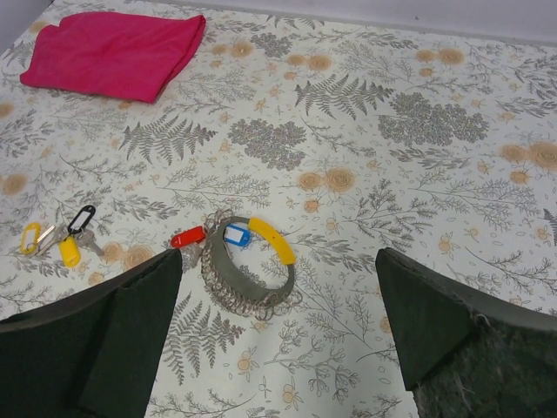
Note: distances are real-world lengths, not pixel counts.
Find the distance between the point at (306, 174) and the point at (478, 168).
9.1 inches
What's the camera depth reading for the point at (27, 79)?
24.3 inches
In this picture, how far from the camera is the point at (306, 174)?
18.8 inches
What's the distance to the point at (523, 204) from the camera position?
16.8 inches
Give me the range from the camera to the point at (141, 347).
4.2 inches
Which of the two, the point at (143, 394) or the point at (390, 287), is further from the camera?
the point at (390, 287)
